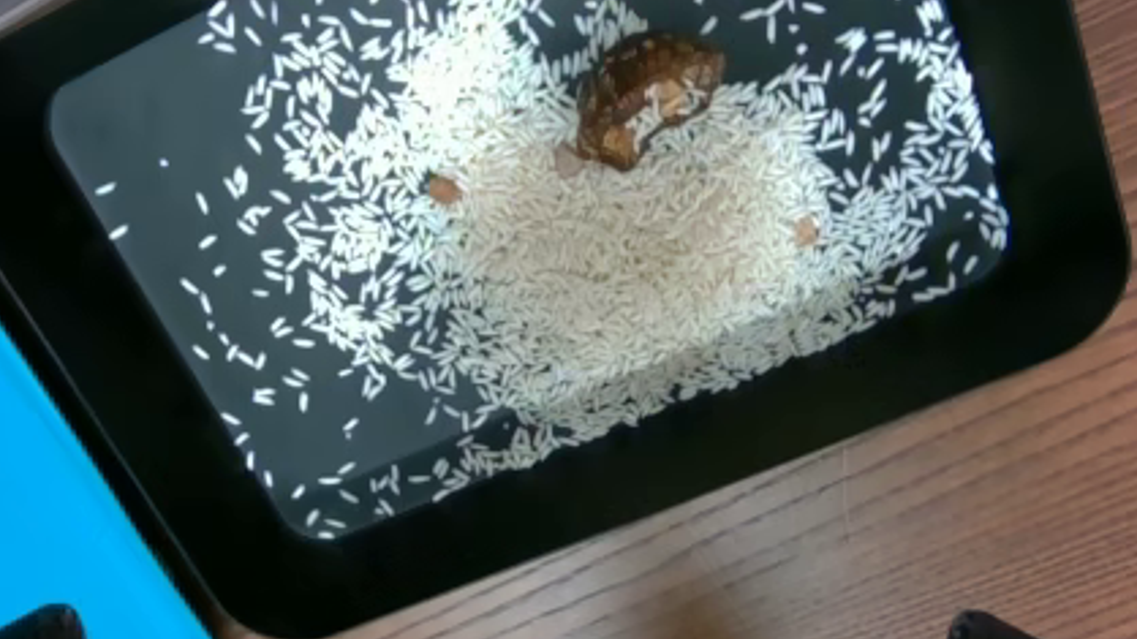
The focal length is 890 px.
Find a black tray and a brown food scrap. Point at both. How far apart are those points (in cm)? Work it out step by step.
Black tray: at (1062, 256), depth ~ 25.1 cm
Brown food scrap: at (640, 91), depth ~ 23.1 cm
Gap in the image plane ~ 13.1 cm
Depth gap = 25.1 - 23.1 = 2.0 cm
Distance = sqrt(gap in the image plane**2 + depth gap**2) = sqrt(13.1**2 + 2.0**2) = 13.3 cm
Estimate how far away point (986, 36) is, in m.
0.241
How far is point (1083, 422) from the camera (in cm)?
28.6
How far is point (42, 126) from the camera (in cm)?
25.5
